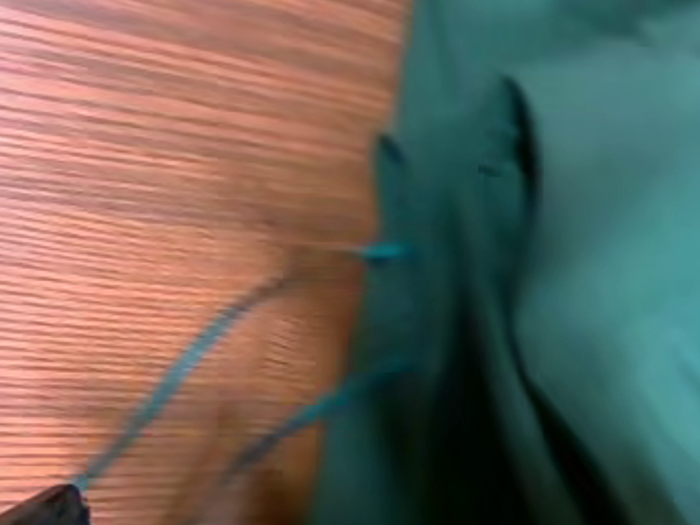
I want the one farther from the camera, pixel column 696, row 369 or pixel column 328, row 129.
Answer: pixel column 696, row 369
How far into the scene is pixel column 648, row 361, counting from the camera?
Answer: 21.8 centimeters
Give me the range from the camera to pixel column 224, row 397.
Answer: 18.1 centimeters
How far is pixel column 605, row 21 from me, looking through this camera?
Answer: 21.4 centimeters
